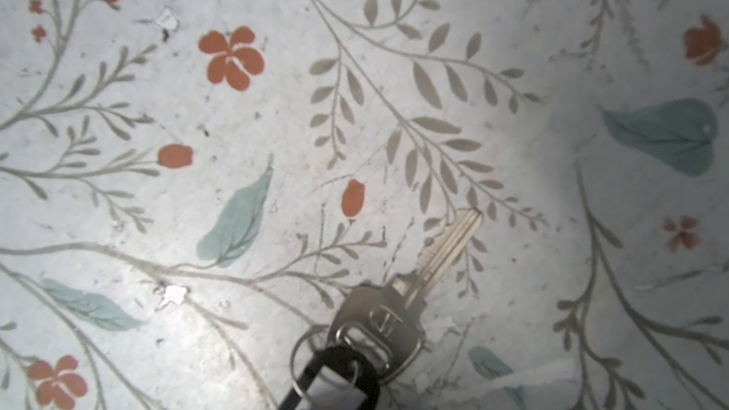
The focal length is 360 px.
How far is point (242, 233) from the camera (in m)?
0.098
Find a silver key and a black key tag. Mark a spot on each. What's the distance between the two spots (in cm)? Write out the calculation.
Silver key: pixel (375, 325), depth: about 10.0 cm
Black key tag: pixel (340, 383), depth: about 9.9 cm
Gap across the image: about 1.8 cm
Depth gap = 10.0 - 9.9 = 0.1 cm
Distance = sqrt(gap across the image^2 + depth gap^2) = sqrt(1.8^2 + 0.1^2) = 1.8 cm
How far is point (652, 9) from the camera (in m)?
0.098
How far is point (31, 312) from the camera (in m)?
0.098
